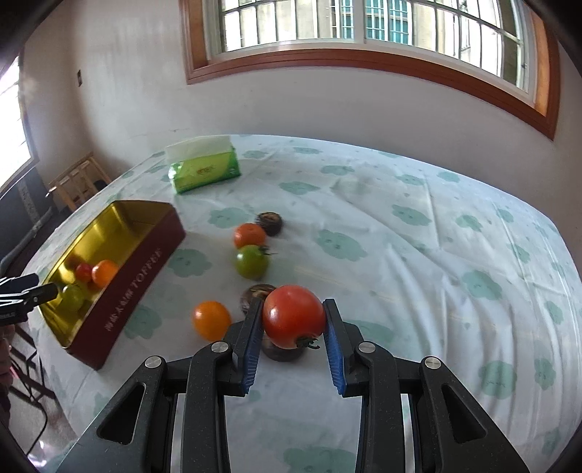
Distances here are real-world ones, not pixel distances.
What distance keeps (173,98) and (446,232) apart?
50.57 inches

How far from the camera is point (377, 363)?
0.067 m

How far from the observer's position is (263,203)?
338 mm

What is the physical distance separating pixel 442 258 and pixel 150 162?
76.0cm

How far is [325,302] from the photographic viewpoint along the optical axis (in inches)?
4.51

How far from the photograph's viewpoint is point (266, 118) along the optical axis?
0.781m

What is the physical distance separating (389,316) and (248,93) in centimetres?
90.6

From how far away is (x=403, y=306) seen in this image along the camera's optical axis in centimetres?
20.1

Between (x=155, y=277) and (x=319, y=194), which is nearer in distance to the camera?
(x=155, y=277)

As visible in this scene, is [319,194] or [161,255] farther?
[319,194]

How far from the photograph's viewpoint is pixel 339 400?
0.145 m

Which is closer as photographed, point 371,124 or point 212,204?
point 212,204

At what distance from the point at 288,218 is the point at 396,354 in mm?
217

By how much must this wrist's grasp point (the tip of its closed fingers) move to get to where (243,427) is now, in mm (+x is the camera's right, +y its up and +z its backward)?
(-39, -105, -1)

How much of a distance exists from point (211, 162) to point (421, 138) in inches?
25.41

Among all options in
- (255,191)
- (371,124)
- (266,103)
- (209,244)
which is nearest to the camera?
(209,244)

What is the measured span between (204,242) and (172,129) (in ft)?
3.699

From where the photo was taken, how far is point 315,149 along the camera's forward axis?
0.498 m

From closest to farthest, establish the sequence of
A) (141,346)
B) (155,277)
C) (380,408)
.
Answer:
(380,408)
(141,346)
(155,277)

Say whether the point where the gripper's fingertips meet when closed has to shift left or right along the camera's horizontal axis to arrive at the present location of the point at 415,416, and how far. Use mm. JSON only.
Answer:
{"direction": "right", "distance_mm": 43}

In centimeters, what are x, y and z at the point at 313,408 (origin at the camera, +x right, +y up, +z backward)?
(1.7, -12.7, -14.2)

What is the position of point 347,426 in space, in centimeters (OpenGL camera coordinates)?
(4.3, -13.9, -12.8)

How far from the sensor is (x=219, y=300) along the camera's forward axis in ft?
0.720

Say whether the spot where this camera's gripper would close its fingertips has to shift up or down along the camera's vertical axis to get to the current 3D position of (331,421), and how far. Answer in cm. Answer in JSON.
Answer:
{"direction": "down", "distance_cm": 9.9}

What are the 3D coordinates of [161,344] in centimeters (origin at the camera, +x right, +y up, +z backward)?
(-13.0, -9.7, -18.1)

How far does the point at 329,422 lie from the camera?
0.132m

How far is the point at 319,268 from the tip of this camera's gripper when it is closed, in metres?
0.119
